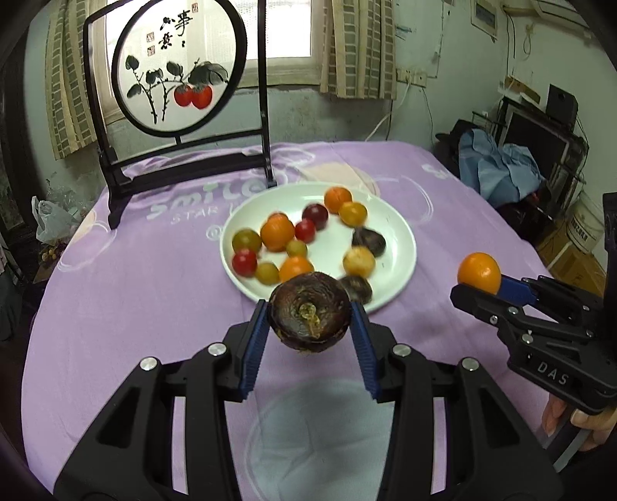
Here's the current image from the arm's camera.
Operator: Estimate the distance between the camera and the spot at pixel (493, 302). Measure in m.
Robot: 0.109
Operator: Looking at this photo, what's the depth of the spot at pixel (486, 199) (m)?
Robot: 0.800
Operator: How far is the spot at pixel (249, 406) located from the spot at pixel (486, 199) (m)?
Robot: 1.092
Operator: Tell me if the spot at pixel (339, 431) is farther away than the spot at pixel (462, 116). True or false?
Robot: false
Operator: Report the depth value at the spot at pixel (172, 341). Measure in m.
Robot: 0.215
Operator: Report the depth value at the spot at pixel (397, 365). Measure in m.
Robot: 0.069
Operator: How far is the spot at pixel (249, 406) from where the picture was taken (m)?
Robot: 0.176
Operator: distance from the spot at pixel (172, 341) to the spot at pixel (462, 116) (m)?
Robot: 1.599
